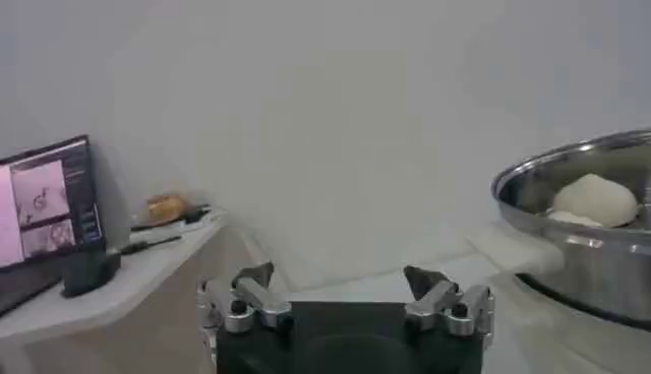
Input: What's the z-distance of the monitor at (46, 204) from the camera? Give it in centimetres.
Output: 74.2
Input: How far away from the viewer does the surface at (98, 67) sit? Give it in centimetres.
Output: 70.4
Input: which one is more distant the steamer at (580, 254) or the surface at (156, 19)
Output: surface at (156, 19)
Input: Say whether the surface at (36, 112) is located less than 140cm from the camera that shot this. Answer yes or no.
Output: Yes.
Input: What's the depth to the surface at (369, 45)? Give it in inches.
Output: 24.3
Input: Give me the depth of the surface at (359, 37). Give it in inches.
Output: 24.3
